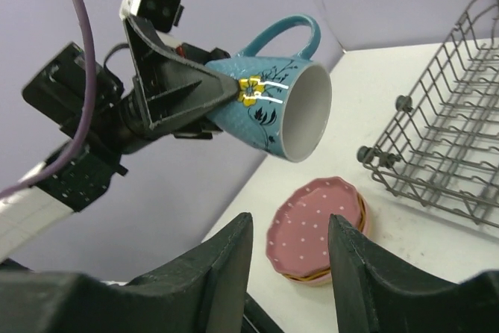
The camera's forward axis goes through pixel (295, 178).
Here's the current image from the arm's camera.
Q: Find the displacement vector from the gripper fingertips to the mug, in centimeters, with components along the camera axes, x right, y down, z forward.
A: -1.2, -6.2, 8.4
